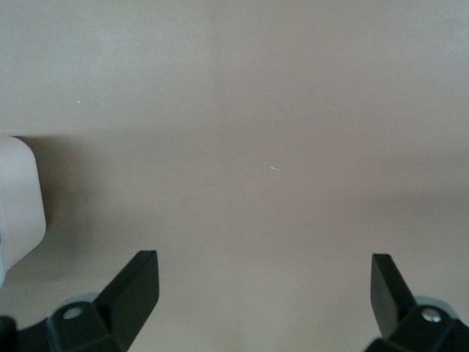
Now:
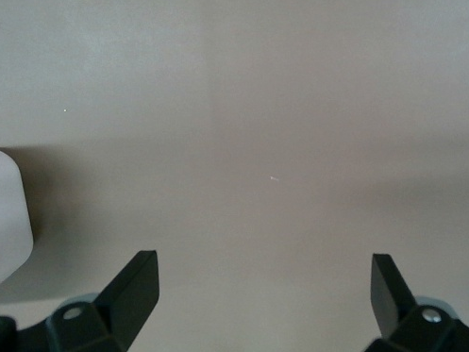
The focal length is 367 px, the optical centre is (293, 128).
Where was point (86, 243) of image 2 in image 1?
[95, 229]
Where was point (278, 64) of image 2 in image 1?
[280, 60]
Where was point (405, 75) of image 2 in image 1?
[398, 72]
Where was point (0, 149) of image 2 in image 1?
[17, 137]
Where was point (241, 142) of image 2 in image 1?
[243, 134]
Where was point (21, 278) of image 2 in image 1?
[33, 261]
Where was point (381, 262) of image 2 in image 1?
on the gripper
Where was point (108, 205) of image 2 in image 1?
[118, 192]
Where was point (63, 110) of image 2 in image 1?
[77, 102]
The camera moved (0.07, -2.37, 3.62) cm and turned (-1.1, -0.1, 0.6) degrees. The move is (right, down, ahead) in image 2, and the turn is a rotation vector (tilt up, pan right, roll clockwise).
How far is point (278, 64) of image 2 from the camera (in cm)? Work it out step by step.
Match in image 1: (280, 60)
Lens distortion: small
Corrected for the turn = (280, 60) rotated by (1.1, 0.1, -0.6) degrees = (280, 53)
Shift in y = 53 − 64 = -11 px
Pixels from centre = 53 − 128 = -75 px
Depth = (focal length × move down − pixels from centre × move ahead) ÷ shift = (367 × (-2.37) − (-75) × 3.62) ÷ (-11) = (-869.79 − (-271.5)) ÷ (-11) = -598.29 ÷ (-11) = 54.4 cm
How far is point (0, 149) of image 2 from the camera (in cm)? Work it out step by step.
Match in image 1: (17, 137)
Lens distortion: small
Corrected for the turn = (17, 137) rotated by (1.1, 0.1, -0.6) degrees = (18, 133)
Shift in x = 18 − 0 = 18 px
Pixels from centre = 18 − 293 = -275 px
Depth = (focal length × move right − pixels from centre × move ahead) ÷ shift = (367 × 0.07 − (-275) × 3.62) ÷ 18 = (25.69 − (-995.5)) ÷ 18 = 1021.19 ÷ 18 = 56.7 cm
